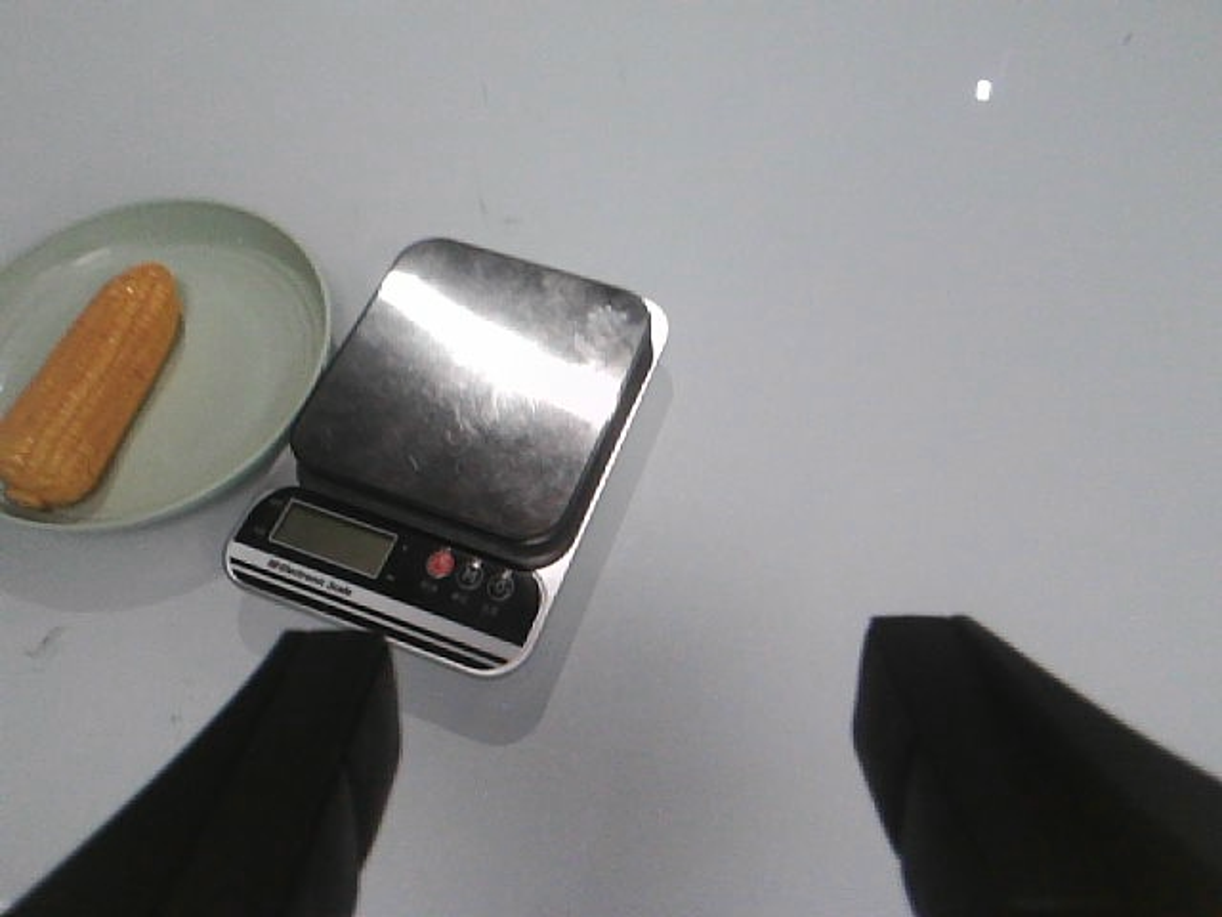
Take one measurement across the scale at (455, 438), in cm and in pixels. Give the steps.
Physical span ≈ 14.2 cm
Opposite edges: (315, 387), (593, 506)
Span in the image = √((593 - 315)² + (506 - 387)²) = 302 px
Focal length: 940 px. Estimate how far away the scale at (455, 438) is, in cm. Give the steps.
Depth = focal length · physical span / span in the image = 940 · 14.2 / 302 = 44.2 cm
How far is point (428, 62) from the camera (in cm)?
61.3
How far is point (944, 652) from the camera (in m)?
0.104
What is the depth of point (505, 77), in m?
0.604
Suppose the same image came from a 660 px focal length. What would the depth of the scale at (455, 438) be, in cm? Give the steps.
Depth = focal length · physical span / span in the image = 660 · 14.2 / 302 = 31.0 cm
